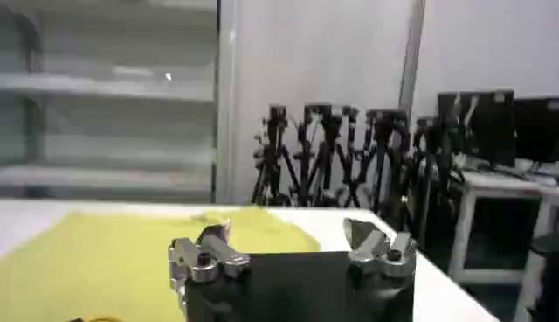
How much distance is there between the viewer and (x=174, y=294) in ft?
1.08

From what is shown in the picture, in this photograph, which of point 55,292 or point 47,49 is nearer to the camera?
point 55,292

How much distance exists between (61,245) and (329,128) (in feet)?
3.82

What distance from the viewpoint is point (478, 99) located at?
4.884ft

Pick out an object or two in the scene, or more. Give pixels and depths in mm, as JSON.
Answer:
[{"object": "shirt", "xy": [105, 262], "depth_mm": 370}]

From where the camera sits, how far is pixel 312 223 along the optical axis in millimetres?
534

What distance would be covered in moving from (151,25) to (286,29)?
2.335 ft

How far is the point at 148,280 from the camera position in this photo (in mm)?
345

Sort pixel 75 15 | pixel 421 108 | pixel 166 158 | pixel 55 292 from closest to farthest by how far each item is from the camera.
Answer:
pixel 55 292 → pixel 166 158 → pixel 75 15 → pixel 421 108

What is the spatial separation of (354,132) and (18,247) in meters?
1.41

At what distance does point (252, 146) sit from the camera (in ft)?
5.73

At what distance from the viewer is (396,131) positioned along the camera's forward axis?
4.615 ft

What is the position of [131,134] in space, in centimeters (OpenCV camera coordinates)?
(-73.4, -15.6, 139.2)

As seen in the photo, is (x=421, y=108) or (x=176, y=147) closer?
(x=176, y=147)

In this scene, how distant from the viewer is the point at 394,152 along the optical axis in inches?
54.22

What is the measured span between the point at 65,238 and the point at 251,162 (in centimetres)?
136.1

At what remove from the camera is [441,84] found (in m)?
1.83

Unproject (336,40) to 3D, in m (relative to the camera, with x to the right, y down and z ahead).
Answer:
(0.315, -0.738, 1.697)
